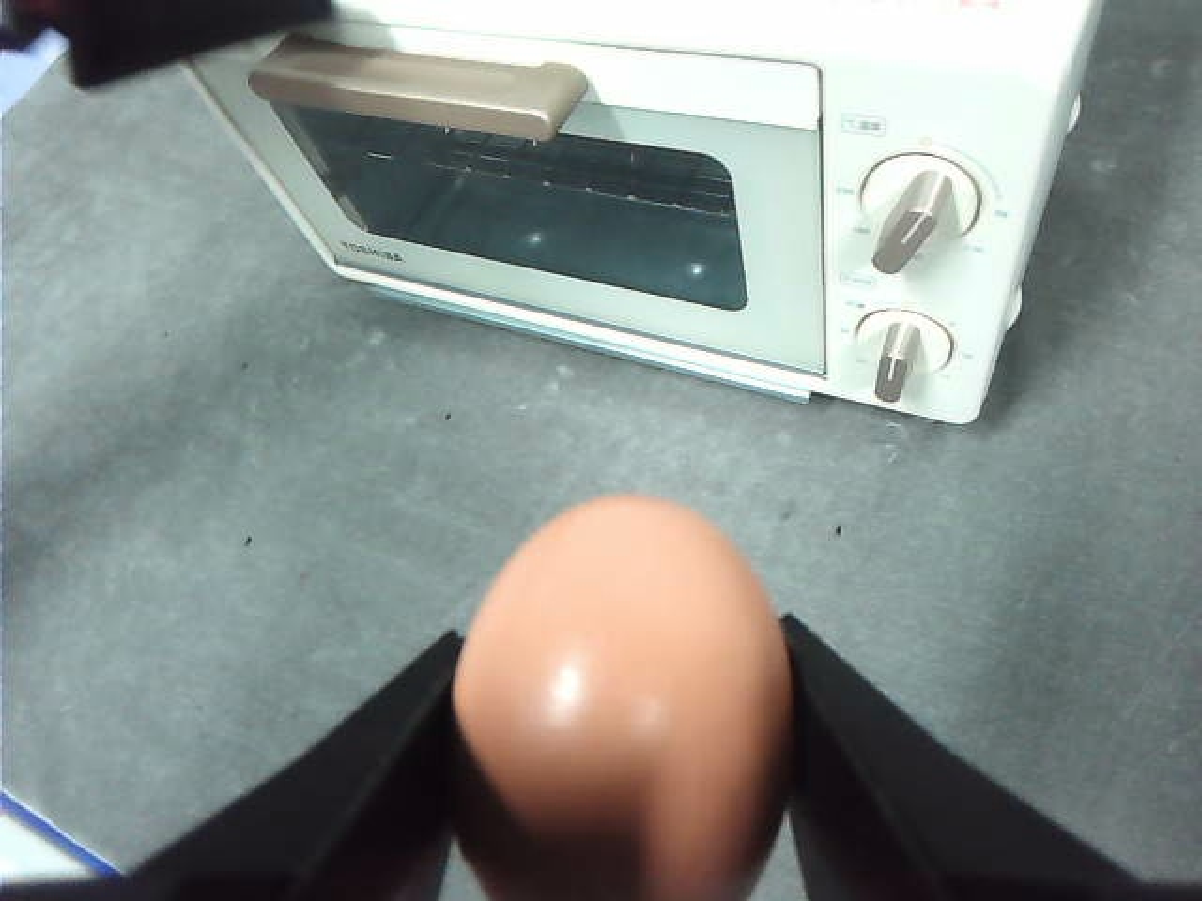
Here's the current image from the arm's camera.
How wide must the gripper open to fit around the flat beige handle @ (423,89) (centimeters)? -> 2.5 centimeters
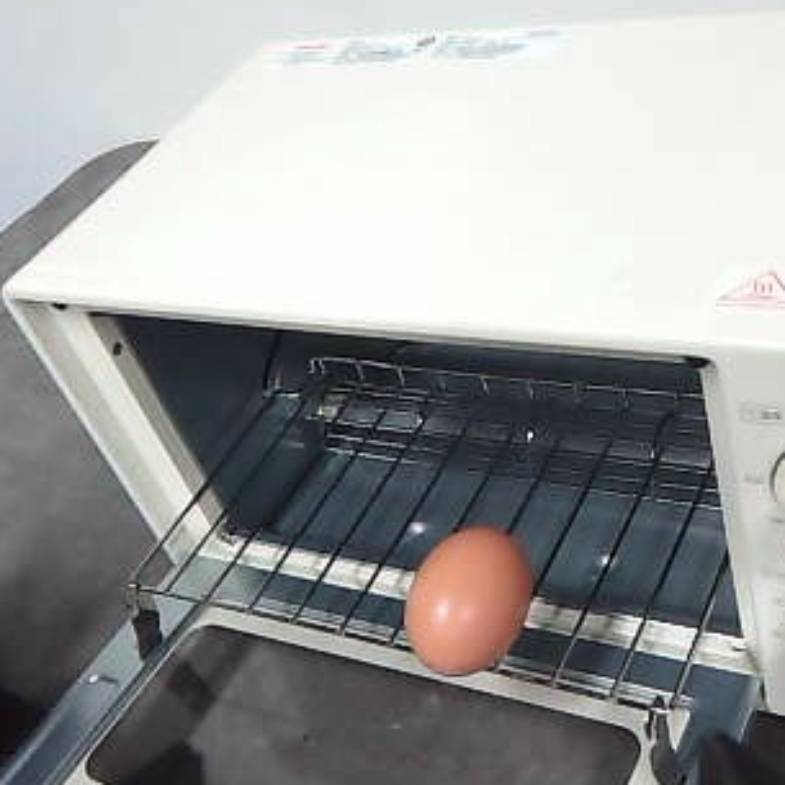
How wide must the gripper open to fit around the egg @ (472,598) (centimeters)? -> 4.4 centimeters
